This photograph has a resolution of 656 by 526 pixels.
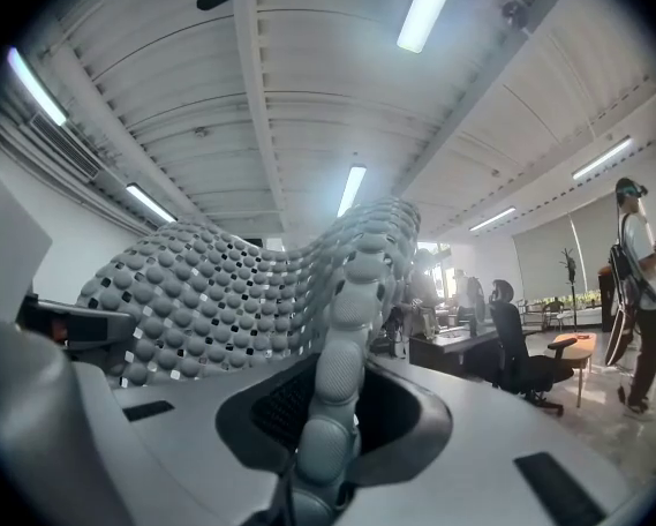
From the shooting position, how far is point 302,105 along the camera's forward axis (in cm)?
124.8

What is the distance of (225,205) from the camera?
8.686 feet

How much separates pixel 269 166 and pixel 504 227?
5.49m

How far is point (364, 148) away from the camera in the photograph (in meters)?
1.76

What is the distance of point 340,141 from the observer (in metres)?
1.67

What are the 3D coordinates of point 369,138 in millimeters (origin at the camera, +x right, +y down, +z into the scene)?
(424, -1339, 1623)

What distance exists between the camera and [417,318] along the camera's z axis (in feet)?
4.99

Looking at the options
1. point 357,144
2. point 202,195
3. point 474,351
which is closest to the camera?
point 474,351

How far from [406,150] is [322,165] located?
1035 mm

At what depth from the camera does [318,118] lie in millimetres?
1387

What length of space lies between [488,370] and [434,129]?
2530 millimetres

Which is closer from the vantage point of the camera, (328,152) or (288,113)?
(288,113)

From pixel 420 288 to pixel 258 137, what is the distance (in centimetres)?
214.7

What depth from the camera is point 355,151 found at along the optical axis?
1.81 m

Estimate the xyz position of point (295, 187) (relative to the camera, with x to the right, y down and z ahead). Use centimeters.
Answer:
(-47.7, -109.3, 242.2)

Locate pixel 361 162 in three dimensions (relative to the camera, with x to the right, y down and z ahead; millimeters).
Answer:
(398, -1256, 1973)

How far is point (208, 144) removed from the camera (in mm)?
1470

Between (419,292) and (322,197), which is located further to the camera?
(322,197)

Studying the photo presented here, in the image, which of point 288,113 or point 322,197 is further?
point 322,197

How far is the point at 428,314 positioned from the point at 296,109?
87.40 inches

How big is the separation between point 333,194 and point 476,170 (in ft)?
7.15

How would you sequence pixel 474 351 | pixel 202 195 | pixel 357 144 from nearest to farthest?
pixel 474 351 → pixel 357 144 → pixel 202 195

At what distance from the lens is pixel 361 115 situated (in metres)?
1.35
